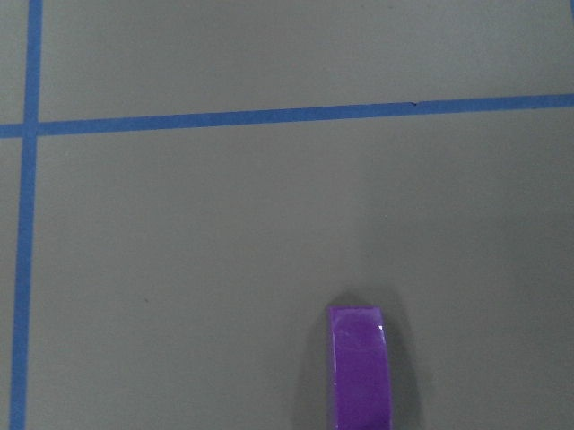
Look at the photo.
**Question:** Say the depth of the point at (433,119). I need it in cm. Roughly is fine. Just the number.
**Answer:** 29

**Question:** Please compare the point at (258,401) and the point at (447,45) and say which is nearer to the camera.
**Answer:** point at (258,401)

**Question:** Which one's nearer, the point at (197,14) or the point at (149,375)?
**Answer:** point at (149,375)

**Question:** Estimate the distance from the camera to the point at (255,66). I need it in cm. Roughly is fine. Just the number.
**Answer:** 30

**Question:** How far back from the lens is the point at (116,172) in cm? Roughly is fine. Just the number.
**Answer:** 28

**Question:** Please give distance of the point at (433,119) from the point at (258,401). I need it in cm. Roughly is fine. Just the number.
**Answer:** 22

